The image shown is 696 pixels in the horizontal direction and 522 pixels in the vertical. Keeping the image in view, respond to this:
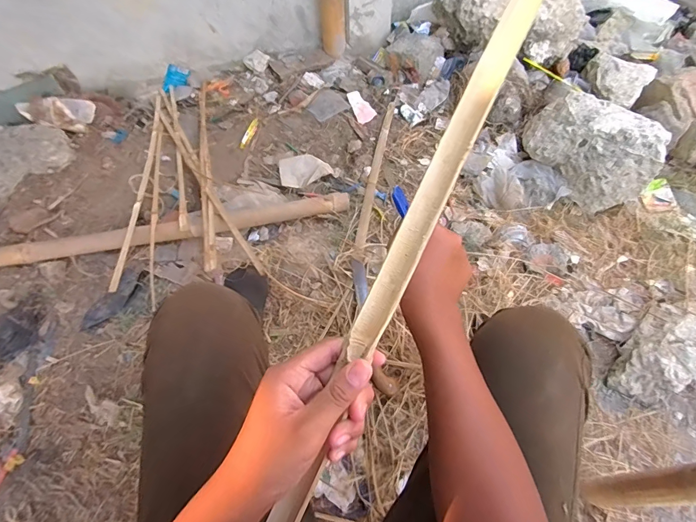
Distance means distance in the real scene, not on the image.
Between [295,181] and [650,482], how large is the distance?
0.963 meters

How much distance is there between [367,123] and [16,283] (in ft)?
3.373

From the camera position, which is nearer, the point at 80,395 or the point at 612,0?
the point at 80,395

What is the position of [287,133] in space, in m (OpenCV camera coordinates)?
(-0.194, -0.415, 1.250)

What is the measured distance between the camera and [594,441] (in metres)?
0.741

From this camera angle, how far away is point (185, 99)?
4.565ft

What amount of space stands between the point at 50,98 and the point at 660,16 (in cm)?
203.9

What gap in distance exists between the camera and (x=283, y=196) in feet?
3.569

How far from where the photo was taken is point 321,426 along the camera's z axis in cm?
27.9

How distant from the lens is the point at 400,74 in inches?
52.80

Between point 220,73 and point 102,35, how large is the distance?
14.20 inches

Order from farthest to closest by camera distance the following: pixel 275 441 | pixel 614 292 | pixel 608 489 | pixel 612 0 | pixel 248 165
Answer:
pixel 612 0, pixel 248 165, pixel 614 292, pixel 608 489, pixel 275 441

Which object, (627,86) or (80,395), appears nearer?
(80,395)

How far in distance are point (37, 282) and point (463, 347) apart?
1021 mm

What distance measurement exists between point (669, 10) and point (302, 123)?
4.356 feet

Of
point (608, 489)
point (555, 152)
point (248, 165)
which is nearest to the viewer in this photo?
point (608, 489)

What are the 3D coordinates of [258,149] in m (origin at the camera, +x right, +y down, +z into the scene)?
(-0.278, -0.351, 1.215)

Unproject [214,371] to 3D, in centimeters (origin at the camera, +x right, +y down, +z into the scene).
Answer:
(-12.9, 10.7, 38.6)

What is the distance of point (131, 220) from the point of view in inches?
39.27

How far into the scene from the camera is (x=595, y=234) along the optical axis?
101.0 cm

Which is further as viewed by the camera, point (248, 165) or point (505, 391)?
point (248, 165)

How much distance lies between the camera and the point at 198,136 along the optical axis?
3.995ft

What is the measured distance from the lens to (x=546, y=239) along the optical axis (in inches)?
38.91
